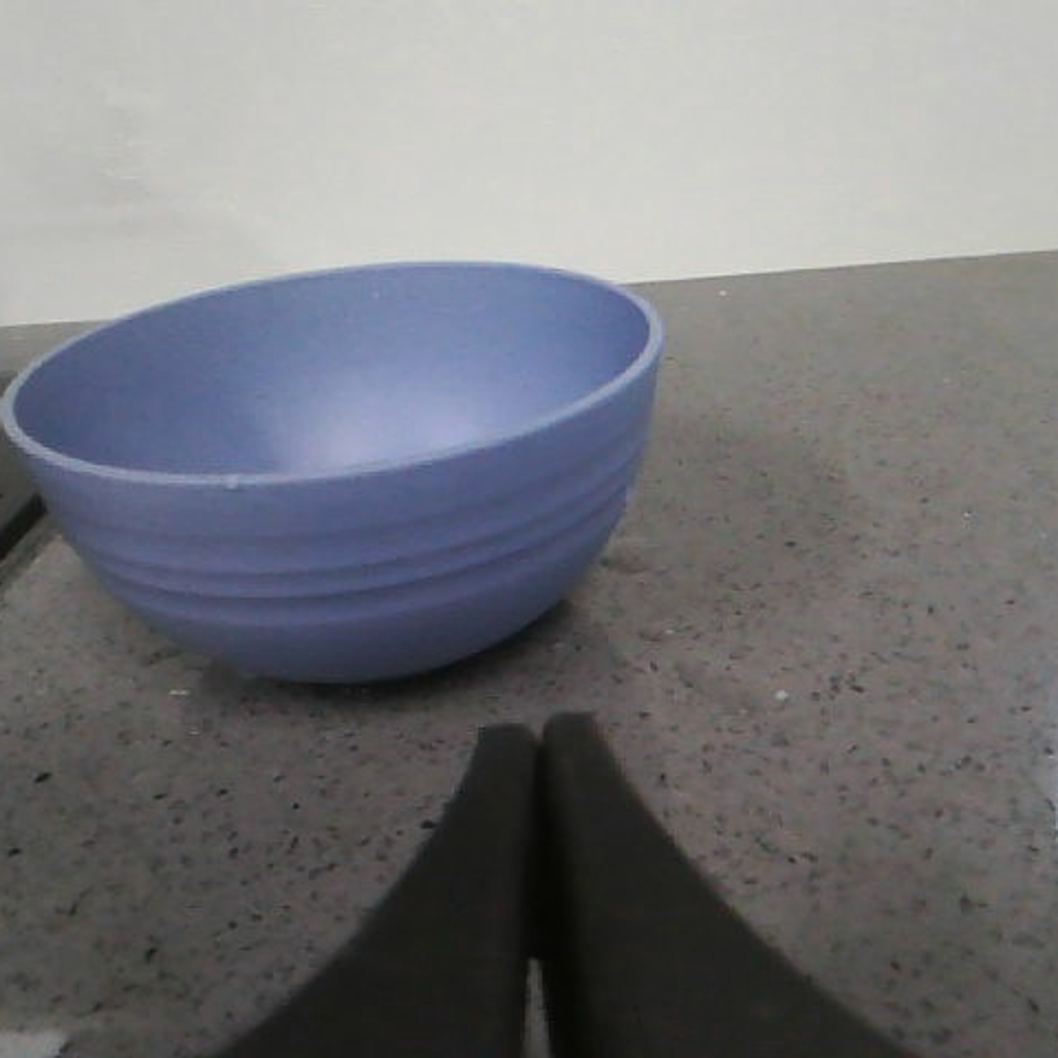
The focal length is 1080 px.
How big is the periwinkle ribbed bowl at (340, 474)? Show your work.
True size ~ 12.0 cm
Edges: (54, 512), (644, 438)
Size in pixels = sqrt((644 - 54)**2 + (512 - 438)**2) = 595 px
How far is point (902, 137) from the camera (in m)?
0.544
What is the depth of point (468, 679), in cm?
25.7
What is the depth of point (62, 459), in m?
0.203
